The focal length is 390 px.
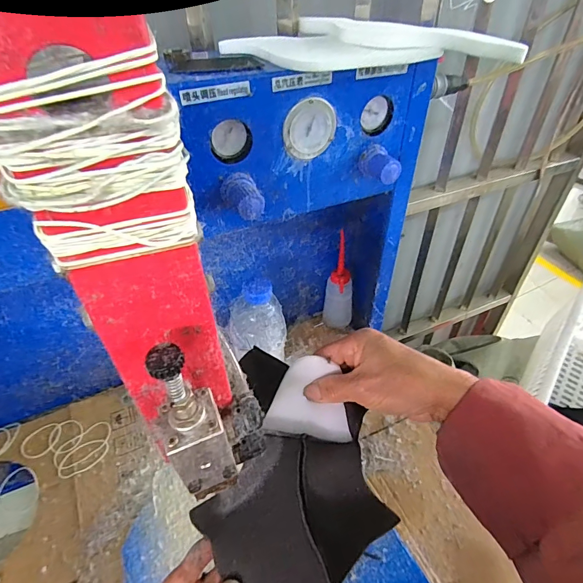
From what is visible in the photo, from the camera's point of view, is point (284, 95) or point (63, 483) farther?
point (63, 483)

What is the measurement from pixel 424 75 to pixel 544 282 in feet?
5.329

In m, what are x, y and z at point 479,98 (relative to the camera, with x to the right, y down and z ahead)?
(0.326, -0.335, 0.671)

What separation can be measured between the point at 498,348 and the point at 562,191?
397 millimetres

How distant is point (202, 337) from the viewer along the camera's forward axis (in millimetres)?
224

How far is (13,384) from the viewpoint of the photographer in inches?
21.62

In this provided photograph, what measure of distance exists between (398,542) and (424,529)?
3.9 cm

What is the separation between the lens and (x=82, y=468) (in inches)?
20.65

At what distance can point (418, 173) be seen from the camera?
0.723 metres

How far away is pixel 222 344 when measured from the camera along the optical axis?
285 mm

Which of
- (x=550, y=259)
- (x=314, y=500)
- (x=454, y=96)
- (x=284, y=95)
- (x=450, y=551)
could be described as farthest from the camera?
(x=550, y=259)

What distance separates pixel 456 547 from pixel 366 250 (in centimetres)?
42.7

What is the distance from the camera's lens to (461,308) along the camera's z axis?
1023 millimetres

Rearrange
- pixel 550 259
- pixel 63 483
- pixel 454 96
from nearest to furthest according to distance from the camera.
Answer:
pixel 63 483 < pixel 454 96 < pixel 550 259

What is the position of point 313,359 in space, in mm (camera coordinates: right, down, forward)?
(20, 62, 352)

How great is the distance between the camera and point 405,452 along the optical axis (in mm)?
537

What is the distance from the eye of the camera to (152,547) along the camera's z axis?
0.454m

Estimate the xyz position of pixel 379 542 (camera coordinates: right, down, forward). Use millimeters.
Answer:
(103, 294, 453)

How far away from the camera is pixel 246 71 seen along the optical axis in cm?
34.1

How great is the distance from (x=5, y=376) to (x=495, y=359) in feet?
2.799

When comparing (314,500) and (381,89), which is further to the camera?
(381,89)

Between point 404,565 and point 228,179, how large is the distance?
0.463 metres

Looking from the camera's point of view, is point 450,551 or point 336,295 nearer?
point 450,551
